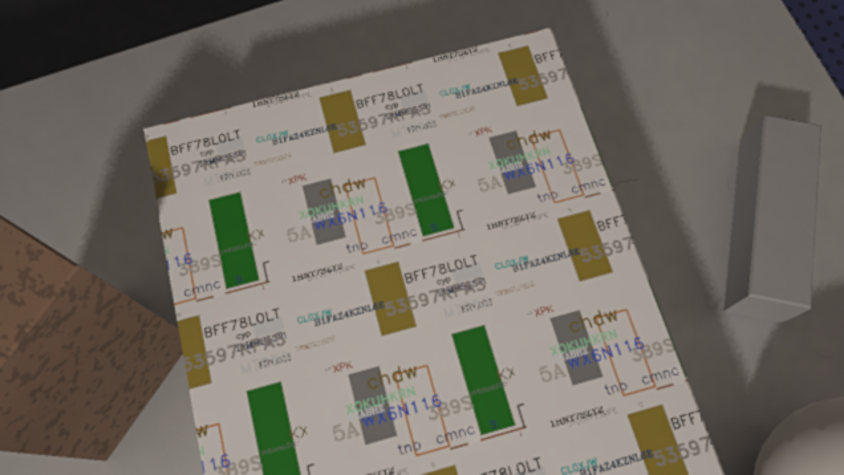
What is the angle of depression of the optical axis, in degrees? 71
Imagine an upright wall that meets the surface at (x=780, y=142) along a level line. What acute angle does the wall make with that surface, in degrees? 90
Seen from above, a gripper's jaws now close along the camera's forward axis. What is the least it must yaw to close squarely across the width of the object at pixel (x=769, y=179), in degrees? 77
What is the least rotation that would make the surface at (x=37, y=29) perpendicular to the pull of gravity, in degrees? 90
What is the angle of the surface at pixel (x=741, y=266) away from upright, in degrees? 0
